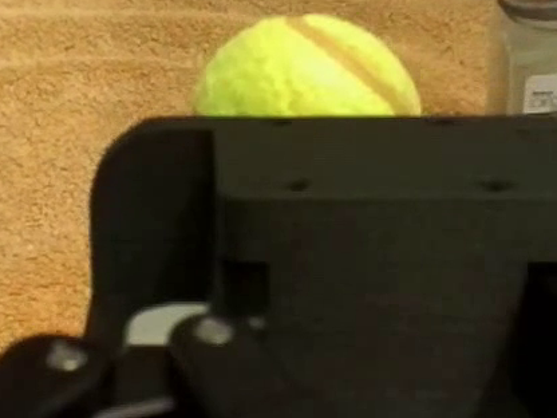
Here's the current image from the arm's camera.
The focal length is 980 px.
The spot at column 6, row 193 is at a depth of 0.455 m.
The picture puts the spot at column 39, row 390 at a depth of 0.109 m.
In terms of distance to the camera, between the spot at column 455, row 60 and the spot at column 462, row 256 the larger belongs to the spot at column 455, row 60.
In camera coordinates, the spot at column 338, row 182 has a depth of 0.154 m.
Of the two, the spot at column 153, row 276 and the spot at column 6, row 173, the farther is the spot at column 6, row 173.
The distance of the spot at column 153, row 276 from the spot at column 455, row 60 is about 0.356 m.
The distance of the spot at column 6, row 173 from the spot at column 39, row 390 is about 0.375 m.
From the spot at column 462, row 256 to the spot at column 338, row 182 it is 0.022 m.
